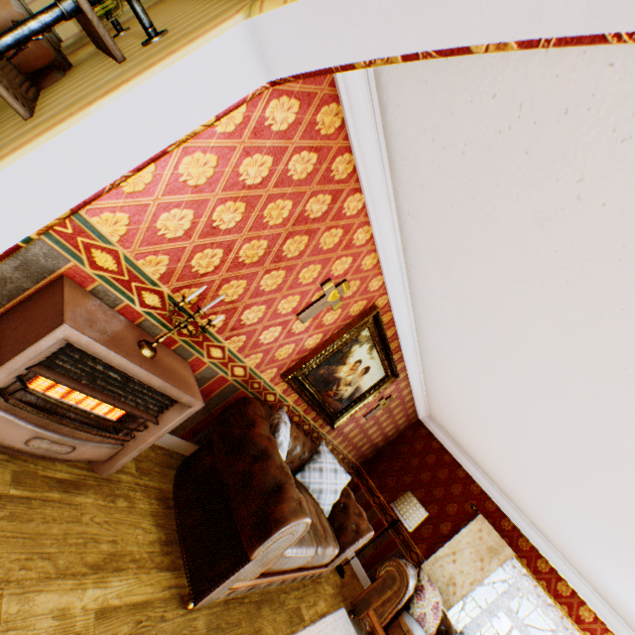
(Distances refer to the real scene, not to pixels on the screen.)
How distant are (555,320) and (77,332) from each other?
2.83 m

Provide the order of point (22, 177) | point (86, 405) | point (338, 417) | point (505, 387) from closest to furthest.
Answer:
point (22, 177), point (86, 405), point (505, 387), point (338, 417)

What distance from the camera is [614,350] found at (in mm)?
1817

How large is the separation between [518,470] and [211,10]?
576cm

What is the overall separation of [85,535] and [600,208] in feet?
10.9

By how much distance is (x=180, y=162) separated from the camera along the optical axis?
1895 millimetres

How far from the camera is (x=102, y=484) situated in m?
2.36

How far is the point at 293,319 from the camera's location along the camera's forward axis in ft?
10.6

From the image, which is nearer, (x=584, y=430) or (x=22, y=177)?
(x=22, y=177)

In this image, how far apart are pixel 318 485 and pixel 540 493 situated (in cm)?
304

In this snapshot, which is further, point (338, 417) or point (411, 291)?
point (338, 417)

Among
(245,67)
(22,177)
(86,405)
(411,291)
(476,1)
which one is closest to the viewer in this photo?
(476,1)

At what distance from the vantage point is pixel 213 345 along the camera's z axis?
9.46ft

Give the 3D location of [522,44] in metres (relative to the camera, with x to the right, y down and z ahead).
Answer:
(0.51, -0.68, 0.79)

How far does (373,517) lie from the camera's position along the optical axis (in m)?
6.68

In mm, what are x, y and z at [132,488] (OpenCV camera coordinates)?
(-1507, 1394, 2586)

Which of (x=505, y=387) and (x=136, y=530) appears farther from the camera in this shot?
(x=505, y=387)

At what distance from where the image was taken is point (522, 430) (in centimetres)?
355

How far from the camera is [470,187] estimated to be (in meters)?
1.96

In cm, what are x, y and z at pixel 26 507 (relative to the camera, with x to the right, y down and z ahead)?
(-165, 108, 180)

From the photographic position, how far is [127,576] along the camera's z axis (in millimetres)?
2057

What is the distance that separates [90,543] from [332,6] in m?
2.96

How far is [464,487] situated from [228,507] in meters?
5.74
